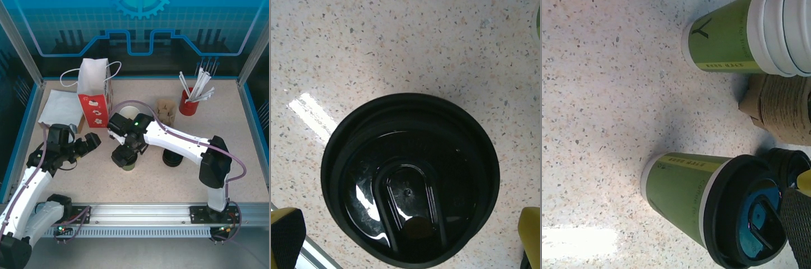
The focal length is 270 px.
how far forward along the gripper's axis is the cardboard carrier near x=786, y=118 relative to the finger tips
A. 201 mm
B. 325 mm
A
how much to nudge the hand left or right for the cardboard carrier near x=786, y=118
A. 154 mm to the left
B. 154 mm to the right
B
